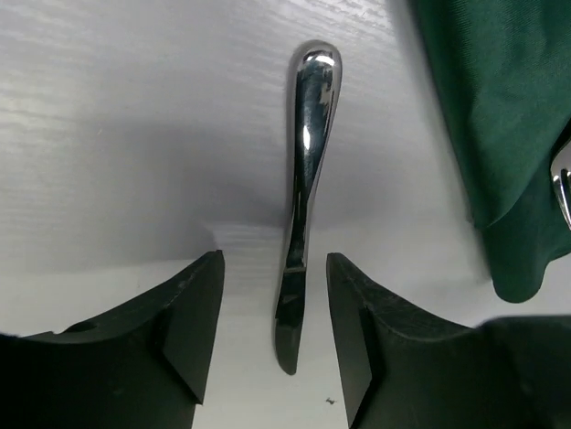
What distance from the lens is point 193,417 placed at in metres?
0.100

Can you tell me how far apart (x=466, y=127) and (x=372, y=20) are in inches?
2.19

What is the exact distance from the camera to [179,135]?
0.402 feet

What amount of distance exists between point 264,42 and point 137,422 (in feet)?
0.355

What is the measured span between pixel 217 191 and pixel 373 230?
8.1cm

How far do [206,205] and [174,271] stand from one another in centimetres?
3.5

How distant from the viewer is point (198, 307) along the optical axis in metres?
0.107

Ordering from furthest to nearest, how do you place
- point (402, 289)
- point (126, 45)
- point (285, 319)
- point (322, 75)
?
1. point (402, 289)
2. point (285, 319)
3. point (322, 75)
4. point (126, 45)

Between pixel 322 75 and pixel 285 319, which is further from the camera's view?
pixel 285 319

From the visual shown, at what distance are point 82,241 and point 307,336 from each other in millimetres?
132

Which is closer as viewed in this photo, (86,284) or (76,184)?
(76,184)

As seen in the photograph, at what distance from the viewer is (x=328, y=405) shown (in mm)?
268

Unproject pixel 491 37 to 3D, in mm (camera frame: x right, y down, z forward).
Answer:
(67, -58, 116)

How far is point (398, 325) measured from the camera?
0.073 m

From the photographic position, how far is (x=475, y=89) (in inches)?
4.98

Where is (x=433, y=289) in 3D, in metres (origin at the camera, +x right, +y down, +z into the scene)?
(0.093, 0.047, 0.222)

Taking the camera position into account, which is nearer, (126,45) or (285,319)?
(126,45)

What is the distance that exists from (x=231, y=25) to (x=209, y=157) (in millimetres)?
44

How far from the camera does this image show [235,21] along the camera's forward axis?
0.109 metres

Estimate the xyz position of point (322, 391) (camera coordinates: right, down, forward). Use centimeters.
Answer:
(2.7, 12.6, 25.3)

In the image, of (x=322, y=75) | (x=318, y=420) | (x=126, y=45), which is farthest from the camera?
(x=318, y=420)

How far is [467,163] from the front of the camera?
0.509 feet

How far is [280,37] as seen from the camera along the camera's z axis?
0.115m
